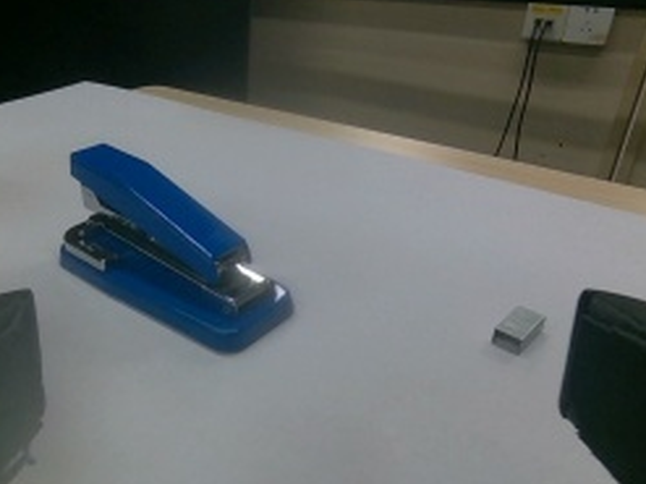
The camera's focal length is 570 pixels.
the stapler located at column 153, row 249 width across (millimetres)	57
